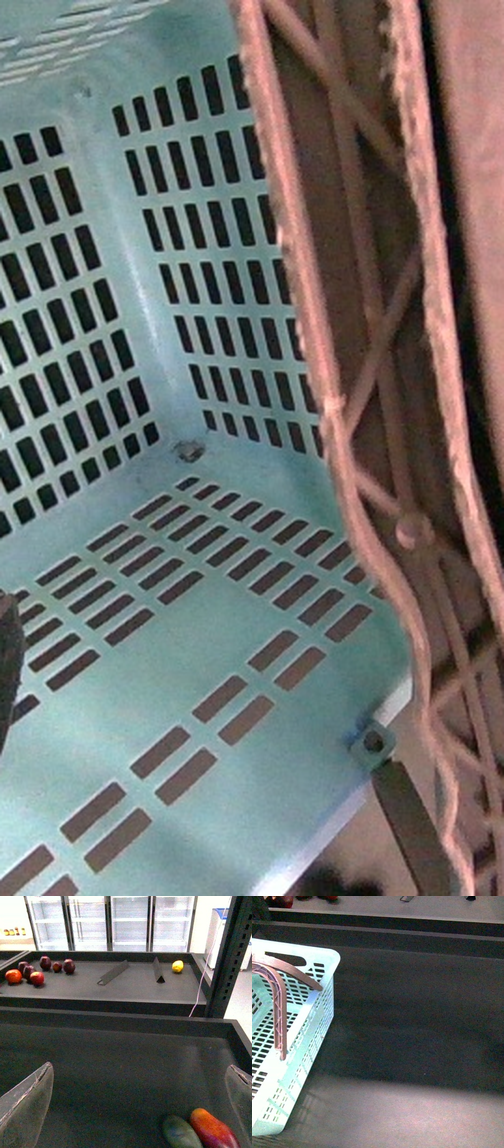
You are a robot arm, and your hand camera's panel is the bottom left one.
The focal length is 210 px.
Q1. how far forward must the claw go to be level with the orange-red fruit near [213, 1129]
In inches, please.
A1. 7.9 in.

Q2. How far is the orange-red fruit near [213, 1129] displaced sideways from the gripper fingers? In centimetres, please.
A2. 19.1 cm to the right.

